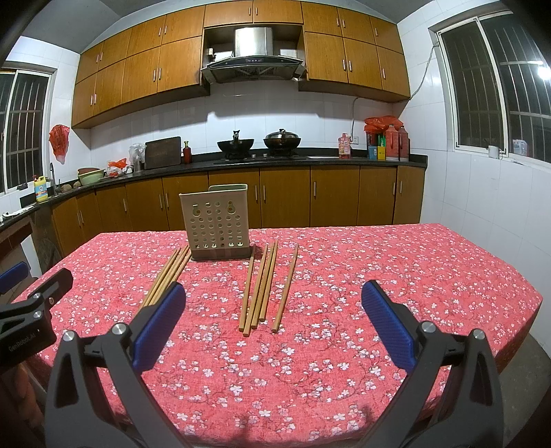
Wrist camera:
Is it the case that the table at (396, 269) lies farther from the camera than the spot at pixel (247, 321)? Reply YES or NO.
YES

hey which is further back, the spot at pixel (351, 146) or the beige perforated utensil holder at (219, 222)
the spot at pixel (351, 146)

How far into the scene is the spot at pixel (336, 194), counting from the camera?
160 centimeters

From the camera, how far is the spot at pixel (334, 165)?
152 centimeters

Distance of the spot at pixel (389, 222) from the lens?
172 centimeters

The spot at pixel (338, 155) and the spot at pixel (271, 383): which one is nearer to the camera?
the spot at pixel (271, 383)

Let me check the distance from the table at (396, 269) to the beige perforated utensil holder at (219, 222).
36 centimeters

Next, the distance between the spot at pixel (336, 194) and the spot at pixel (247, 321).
149 centimeters

